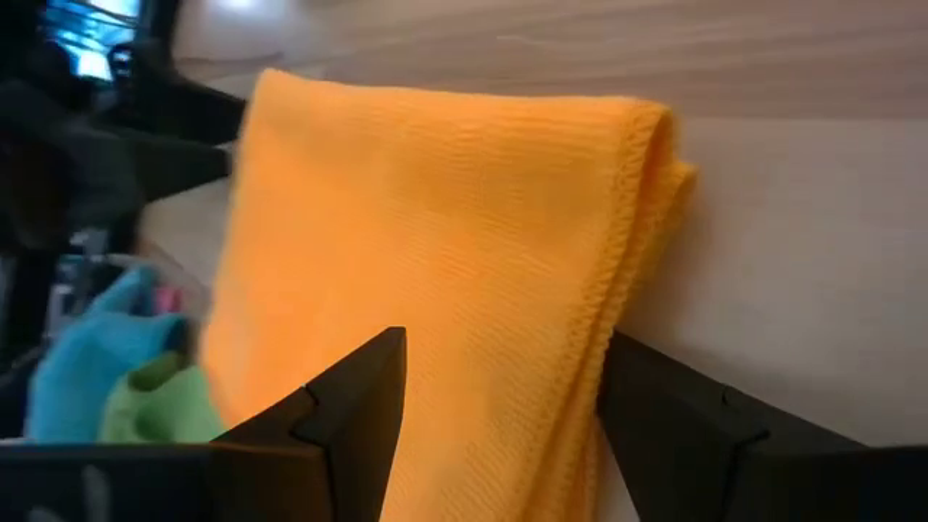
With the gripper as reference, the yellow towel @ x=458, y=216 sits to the left.
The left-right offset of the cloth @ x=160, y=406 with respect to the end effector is 180 millimetres left.
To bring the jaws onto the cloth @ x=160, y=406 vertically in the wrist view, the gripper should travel 111 millimetres down.
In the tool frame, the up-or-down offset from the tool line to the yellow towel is 23 millimetres up.
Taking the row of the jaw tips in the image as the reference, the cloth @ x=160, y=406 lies below it.
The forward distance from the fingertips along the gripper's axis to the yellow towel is 27 millimetres.
